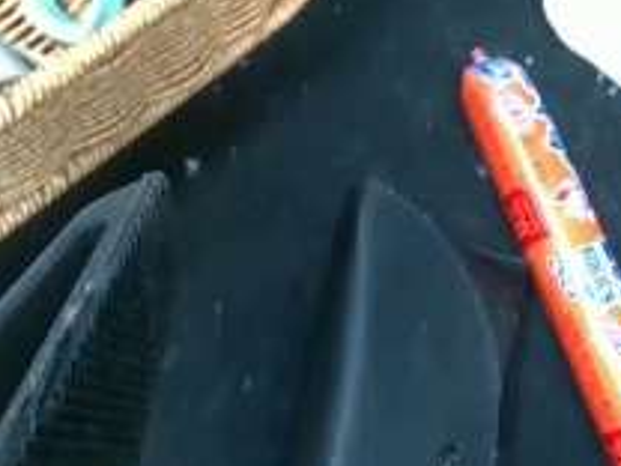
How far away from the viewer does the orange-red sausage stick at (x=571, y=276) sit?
317 millimeters from the camera.
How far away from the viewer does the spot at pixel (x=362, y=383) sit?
286 millimeters from the camera.
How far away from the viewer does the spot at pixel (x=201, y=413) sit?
320 millimeters from the camera.
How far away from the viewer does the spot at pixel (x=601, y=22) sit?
377 millimeters from the camera.
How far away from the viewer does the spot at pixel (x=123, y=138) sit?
352 millimeters from the camera.
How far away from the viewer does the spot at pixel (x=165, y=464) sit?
314 millimeters from the camera.
